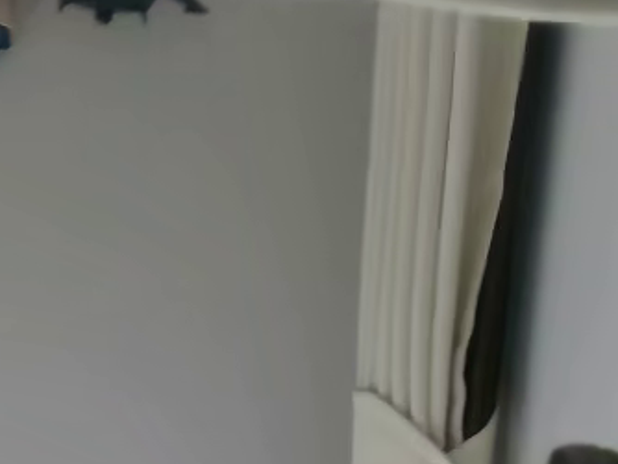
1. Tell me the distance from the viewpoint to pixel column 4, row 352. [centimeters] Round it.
Somewhere near 149 cm.
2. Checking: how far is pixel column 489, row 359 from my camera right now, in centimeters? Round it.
I'd estimate 124 cm.
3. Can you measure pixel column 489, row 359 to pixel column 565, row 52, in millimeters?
Looks like 337 mm.
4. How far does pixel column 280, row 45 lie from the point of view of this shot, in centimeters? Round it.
The camera is 153 cm from pixel column 280, row 45.
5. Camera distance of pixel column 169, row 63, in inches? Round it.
I'd estimate 60 in.
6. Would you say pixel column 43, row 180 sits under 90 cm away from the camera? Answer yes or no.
No.
